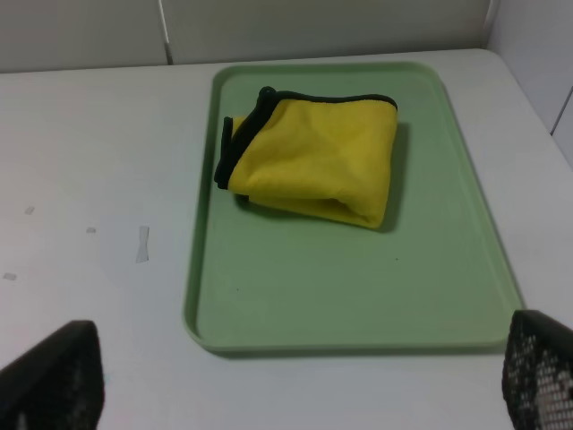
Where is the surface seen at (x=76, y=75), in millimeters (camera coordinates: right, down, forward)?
(-249, -171, 651)

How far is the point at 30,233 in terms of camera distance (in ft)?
1.607

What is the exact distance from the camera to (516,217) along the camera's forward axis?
1.616 ft

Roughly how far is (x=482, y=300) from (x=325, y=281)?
12.5cm

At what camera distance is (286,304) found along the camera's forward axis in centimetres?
43.4

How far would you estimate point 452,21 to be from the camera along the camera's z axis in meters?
0.658

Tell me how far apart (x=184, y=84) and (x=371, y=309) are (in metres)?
0.361

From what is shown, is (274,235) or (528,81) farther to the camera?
(528,81)

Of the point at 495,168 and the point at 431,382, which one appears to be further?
the point at 495,168

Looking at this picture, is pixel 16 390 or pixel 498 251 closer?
pixel 16 390

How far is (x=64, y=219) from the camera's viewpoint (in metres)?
0.500

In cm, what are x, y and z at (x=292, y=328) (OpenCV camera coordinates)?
(0.6, 8.5, 41.9)

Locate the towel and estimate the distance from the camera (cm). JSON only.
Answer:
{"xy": [318, 166], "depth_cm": 49.3}

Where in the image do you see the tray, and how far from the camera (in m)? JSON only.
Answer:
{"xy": [349, 296], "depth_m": 0.438}

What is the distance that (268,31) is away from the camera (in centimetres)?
64.4

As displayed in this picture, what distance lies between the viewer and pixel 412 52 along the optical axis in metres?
0.680

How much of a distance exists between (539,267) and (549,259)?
0.54 inches

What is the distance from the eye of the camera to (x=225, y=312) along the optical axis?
1.411 ft

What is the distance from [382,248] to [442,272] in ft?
0.175
